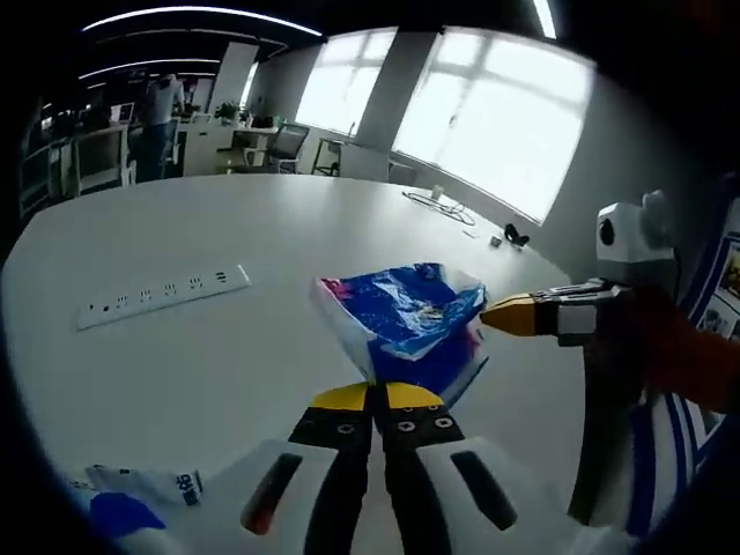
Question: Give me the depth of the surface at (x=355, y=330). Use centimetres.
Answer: 11.8

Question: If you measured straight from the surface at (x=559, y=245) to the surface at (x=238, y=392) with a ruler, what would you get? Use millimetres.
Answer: 2131

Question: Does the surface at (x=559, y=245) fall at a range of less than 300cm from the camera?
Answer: Yes

